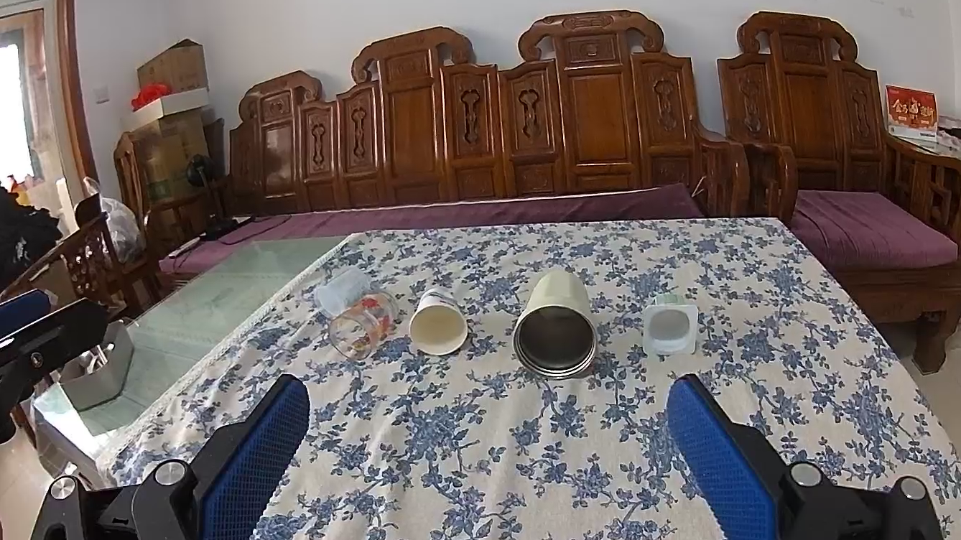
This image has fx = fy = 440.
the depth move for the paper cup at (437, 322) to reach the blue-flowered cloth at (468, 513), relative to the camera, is closer
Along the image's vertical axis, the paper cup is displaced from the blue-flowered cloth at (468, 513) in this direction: up.
